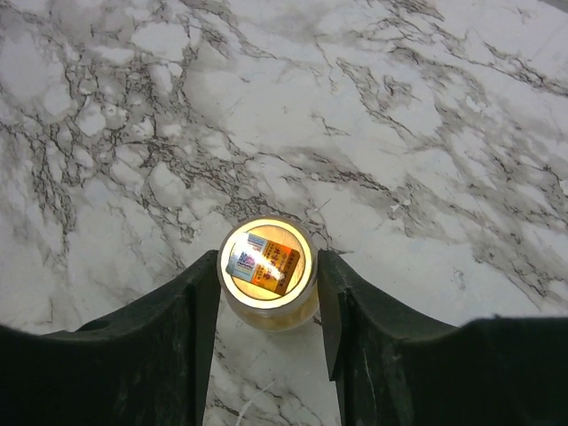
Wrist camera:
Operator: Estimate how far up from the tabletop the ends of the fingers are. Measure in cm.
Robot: 8.2 centimeters
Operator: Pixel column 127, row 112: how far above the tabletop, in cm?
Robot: 0.0 centimeters
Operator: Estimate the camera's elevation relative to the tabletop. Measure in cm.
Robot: 22.7 centimeters
